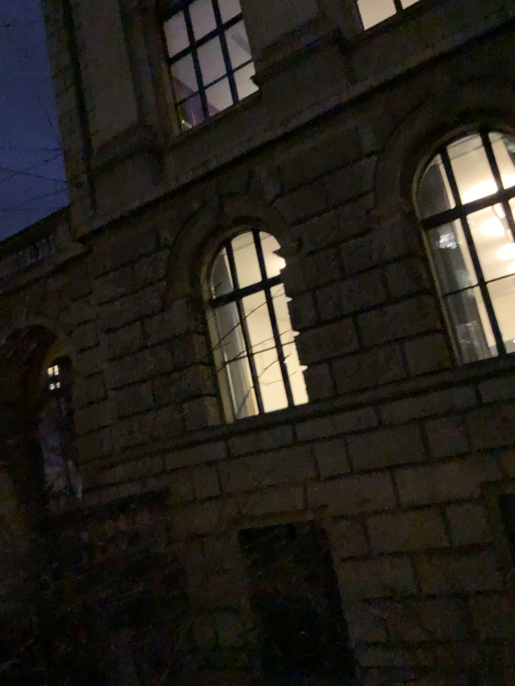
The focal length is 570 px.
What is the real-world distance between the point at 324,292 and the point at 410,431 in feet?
0.99

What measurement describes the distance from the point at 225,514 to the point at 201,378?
0.50 metres

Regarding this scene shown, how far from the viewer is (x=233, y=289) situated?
1101 millimetres

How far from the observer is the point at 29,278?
127 cm

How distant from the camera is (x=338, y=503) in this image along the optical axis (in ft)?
4.43

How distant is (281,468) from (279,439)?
196 mm

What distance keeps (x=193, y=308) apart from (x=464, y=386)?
22.3 inches

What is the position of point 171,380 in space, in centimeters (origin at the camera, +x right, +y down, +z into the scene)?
(-18, 10, 123)

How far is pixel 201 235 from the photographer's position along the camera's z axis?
102cm

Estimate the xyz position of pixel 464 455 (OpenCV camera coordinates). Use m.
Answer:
(0.33, 0.19, 0.90)

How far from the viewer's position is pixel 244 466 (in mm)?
1661

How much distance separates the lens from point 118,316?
1354mm

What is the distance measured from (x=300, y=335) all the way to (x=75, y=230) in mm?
551

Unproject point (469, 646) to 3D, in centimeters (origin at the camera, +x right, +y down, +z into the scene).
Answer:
(62, 91, 168)

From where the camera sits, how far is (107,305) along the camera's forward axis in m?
1.34

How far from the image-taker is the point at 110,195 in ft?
3.81

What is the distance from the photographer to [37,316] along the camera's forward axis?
1.42 metres
